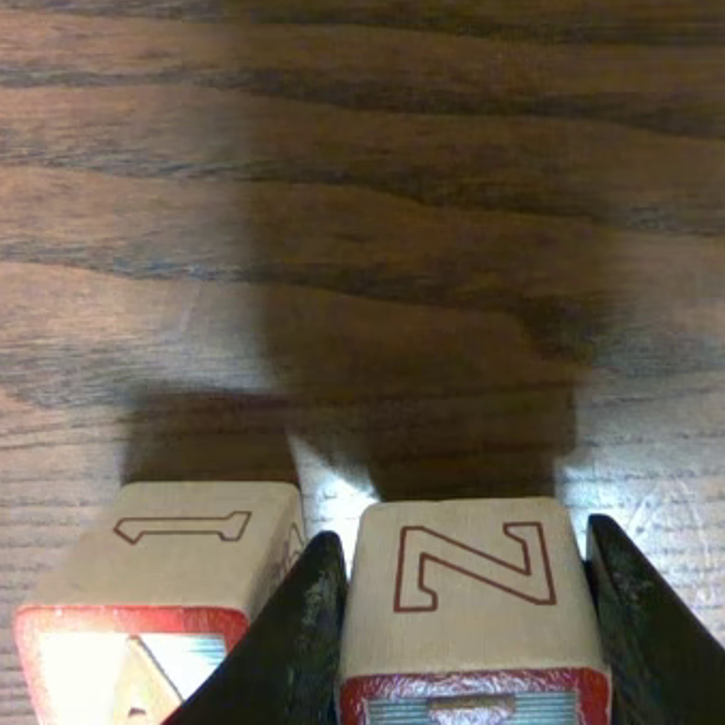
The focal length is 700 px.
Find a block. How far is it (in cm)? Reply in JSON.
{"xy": [471, 649], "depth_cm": 7.6}
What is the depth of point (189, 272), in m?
0.101
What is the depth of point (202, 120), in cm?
9.5
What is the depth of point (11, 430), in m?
0.109
